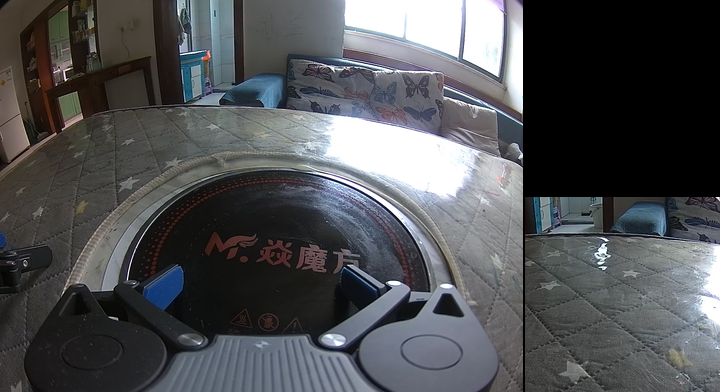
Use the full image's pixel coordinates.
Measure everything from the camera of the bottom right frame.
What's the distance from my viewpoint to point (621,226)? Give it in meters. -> 1.213 meters, roughly.
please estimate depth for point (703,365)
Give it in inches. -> I'd estimate 7.7 inches.
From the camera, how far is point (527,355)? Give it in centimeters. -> That's 20.5 centimeters.
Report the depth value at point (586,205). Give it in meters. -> Looks like 3.877 meters.
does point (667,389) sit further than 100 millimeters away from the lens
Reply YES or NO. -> YES.
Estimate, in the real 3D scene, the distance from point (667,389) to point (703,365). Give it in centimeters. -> About 4.0 centimeters apart.
